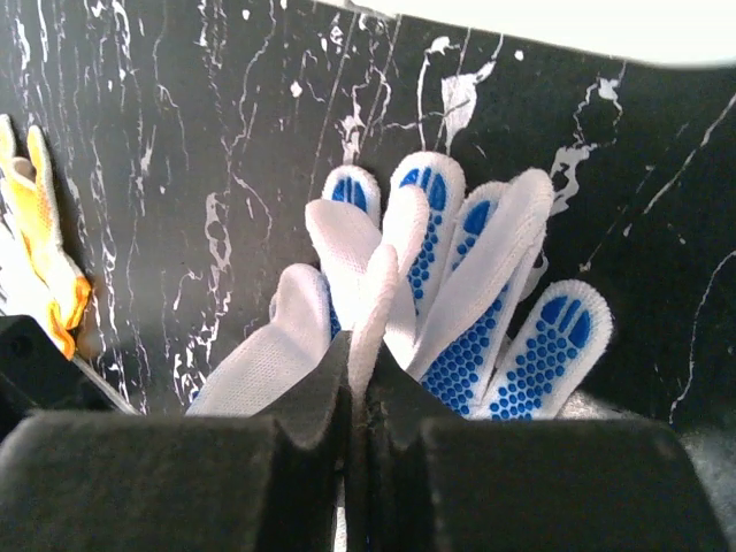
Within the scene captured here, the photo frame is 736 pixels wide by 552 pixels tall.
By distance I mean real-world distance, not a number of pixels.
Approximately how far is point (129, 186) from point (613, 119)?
12.00 inches

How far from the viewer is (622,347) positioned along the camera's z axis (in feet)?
0.428

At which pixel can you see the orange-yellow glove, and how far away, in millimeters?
(46, 254), 416 millimeters

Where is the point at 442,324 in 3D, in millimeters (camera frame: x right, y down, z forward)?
(25, 15, 151)

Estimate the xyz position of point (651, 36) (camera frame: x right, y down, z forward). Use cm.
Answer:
(7.1, -6.2, 11.3)

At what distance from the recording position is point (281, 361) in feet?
0.605

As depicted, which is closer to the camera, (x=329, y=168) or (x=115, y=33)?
(x=329, y=168)

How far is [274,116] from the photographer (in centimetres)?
20.7

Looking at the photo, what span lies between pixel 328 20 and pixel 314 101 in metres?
0.031

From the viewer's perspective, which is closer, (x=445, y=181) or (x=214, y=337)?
(x=445, y=181)

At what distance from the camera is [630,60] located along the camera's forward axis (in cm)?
11.7

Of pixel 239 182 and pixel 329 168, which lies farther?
pixel 239 182

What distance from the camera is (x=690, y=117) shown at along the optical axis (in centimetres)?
11.1

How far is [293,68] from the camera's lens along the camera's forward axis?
0.635 feet

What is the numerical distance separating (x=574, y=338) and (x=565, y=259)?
2.4 centimetres

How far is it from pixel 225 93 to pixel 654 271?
0.671 ft

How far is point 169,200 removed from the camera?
28.2 cm

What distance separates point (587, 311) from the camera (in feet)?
0.431
